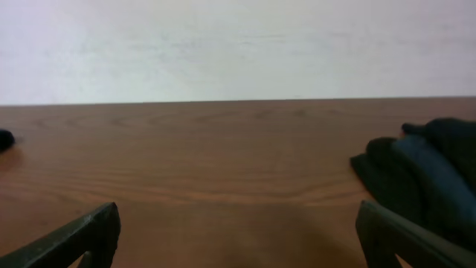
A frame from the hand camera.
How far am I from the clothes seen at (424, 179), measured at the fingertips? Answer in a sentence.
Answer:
I'd put it at 33.4 centimeters.
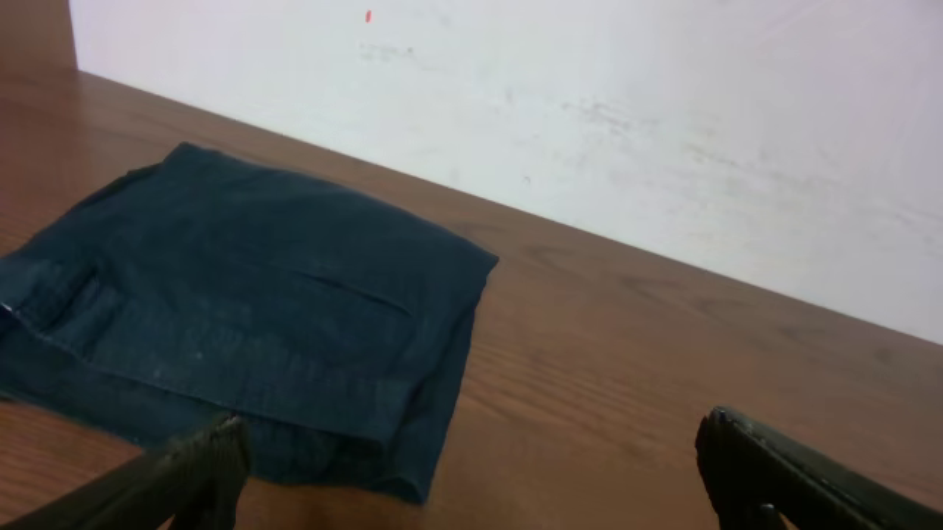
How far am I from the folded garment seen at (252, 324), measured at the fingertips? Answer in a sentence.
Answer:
I'd put it at 21.4 centimeters.
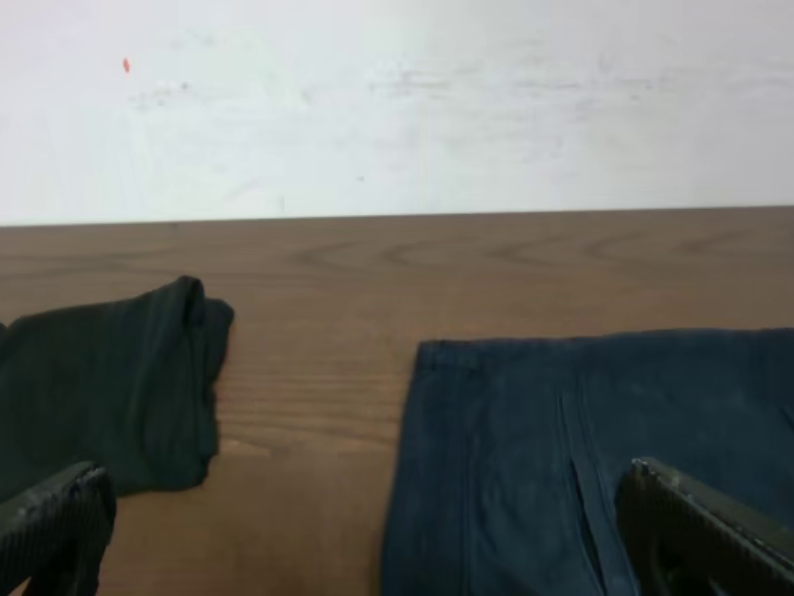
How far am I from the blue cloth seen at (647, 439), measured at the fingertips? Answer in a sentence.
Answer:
I'd put it at 28.2 centimeters.
